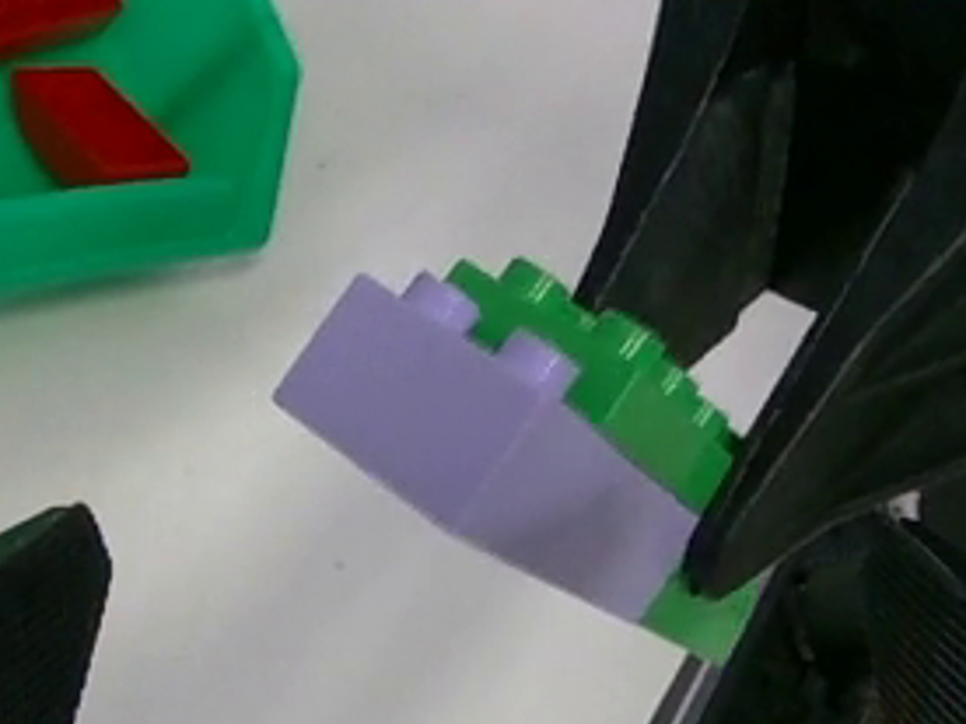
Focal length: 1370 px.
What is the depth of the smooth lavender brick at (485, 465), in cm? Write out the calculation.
Real span ≈ 2.3 cm
Edge pixels: (444, 527), (559, 356)
Span in the image = √((559 − 444)² + (527 − 356)²) = 206 px
Depth = focal length × real span ÷ span in the image = 1370 × 2.3 ÷ 206 = 15.3 cm
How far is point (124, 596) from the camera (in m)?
0.419
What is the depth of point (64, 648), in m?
0.140
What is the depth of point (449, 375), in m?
0.154
